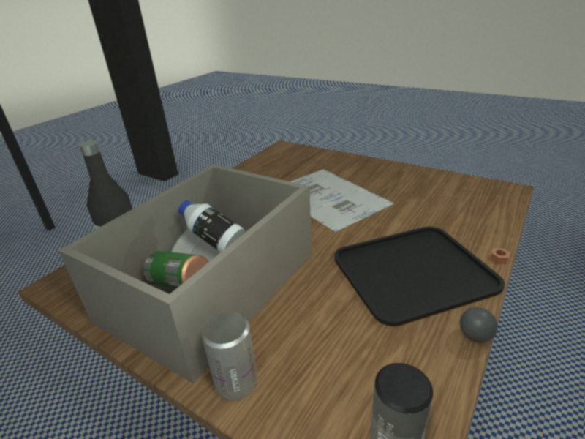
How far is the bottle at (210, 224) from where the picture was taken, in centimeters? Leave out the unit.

70.6

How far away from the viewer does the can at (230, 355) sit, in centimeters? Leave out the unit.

52.5

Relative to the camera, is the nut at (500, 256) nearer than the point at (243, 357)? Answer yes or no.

no

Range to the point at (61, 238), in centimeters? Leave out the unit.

233.1

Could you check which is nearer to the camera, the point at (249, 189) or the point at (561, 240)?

point at (249, 189)

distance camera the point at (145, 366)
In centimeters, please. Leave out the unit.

64.1

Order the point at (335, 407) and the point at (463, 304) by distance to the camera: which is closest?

point at (335, 407)

